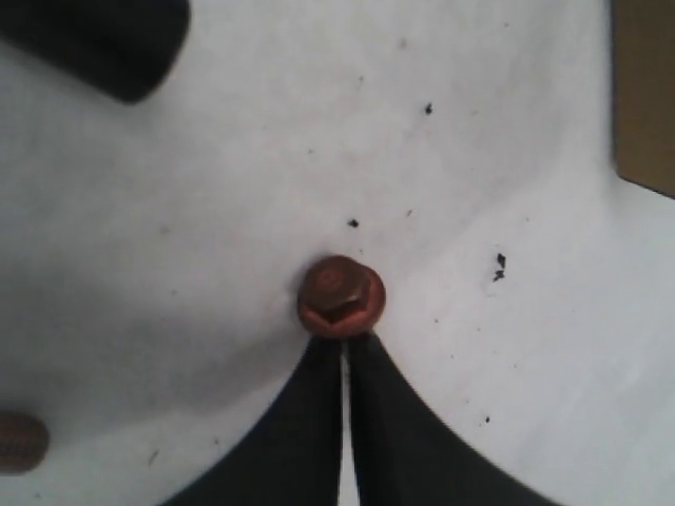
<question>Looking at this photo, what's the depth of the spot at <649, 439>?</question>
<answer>40.9 cm</answer>
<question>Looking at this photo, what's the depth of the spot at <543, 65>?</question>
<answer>13.6 cm</answer>
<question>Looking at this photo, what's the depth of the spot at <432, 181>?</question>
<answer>13.1 cm</answer>
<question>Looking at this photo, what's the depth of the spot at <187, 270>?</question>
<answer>10.0 cm</answer>
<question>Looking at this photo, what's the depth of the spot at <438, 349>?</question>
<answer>16.7 cm</answer>
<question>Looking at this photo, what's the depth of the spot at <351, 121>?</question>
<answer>10.8 cm</answer>
